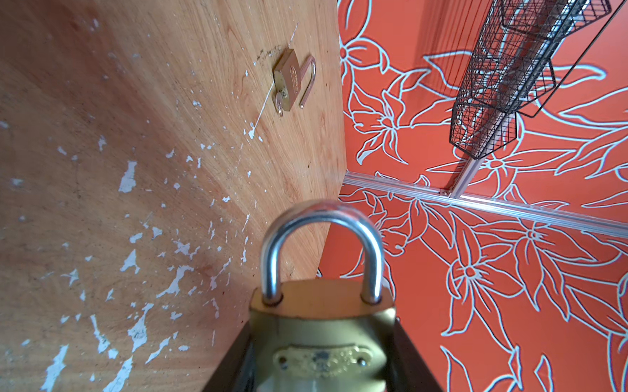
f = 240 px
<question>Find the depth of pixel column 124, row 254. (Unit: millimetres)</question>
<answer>163 millimetres</answer>
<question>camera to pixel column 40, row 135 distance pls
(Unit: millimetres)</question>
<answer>115 millimetres</answer>
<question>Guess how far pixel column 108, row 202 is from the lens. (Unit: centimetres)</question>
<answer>14.8 centimetres</answer>
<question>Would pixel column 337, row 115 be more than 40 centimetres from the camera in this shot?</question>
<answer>yes</answer>
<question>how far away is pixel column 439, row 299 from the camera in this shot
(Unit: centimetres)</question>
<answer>71.6 centimetres</answer>
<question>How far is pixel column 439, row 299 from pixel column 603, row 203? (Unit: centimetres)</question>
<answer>53.9 centimetres</answer>
